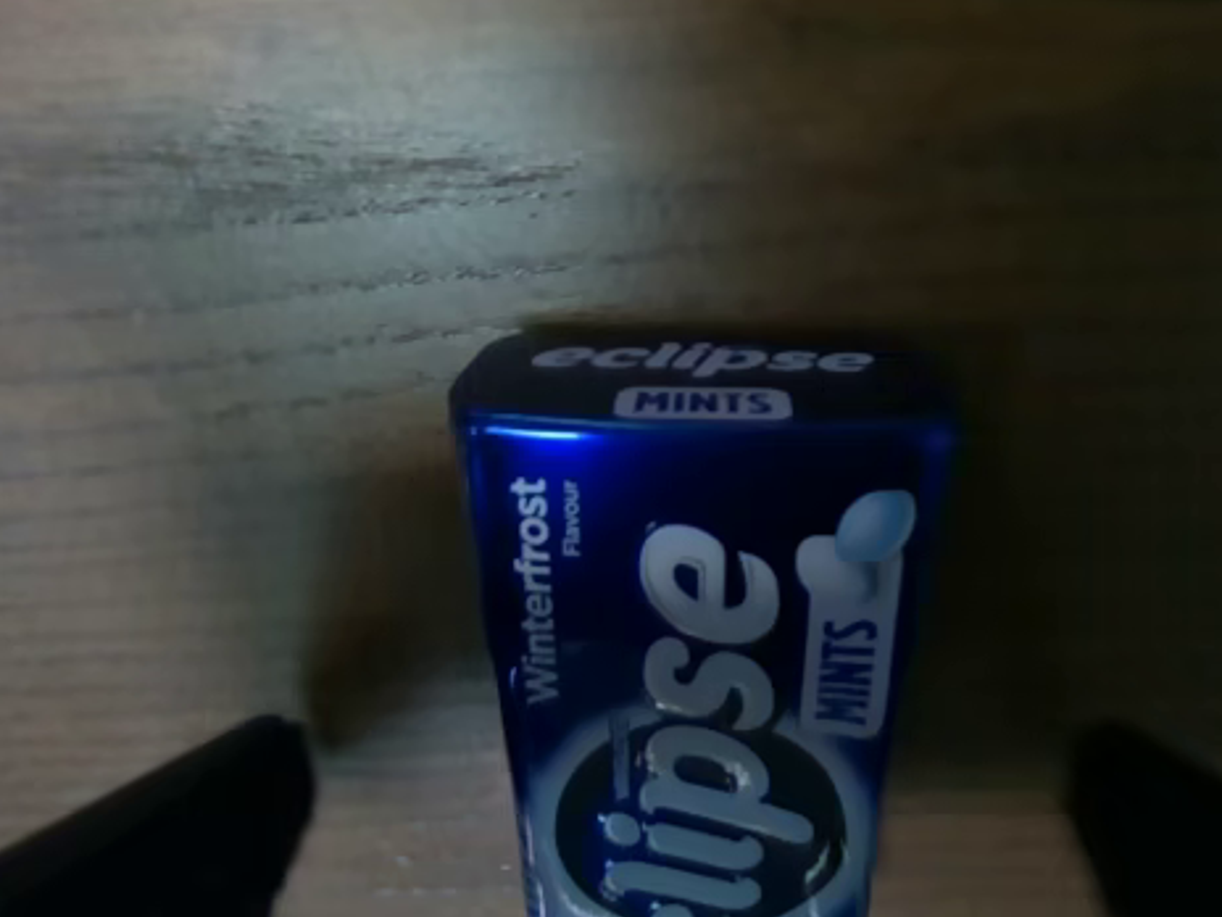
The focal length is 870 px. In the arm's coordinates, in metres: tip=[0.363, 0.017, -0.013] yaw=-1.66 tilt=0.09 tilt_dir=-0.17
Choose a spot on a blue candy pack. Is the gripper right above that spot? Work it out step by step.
Blue candy pack: at (704, 472)
Where the gripper would land: (706, 718)
Error right in the picture ≈ -0.002 m
Error up in the picture ≈ 0.041 m
Picture right, in the arm's axes = (cos(yaw), sin(yaw)) = (cos(-1.66), sin(-1.66)) = (-0.089, -0.996)
Picture up, in the arm's axes = (-sin(yaw), cos(yaw)) = (0.996, -0.089)
Move = error right × picture right + error up × picture up = -0.002 × (-0.089, -0.996) + 0.041 × (0.996, -0.089) = (0.041, -0.002) m
Goal = tip + move = (0.363, 0.017) + (0.041, -0.002) = (0.404, 0.015) m
Distance to move = √(0.041² + (-0.002)²) = 0.041 m
Lined up (within 0.02 m)? 0.041 ≥ 0.02, so no
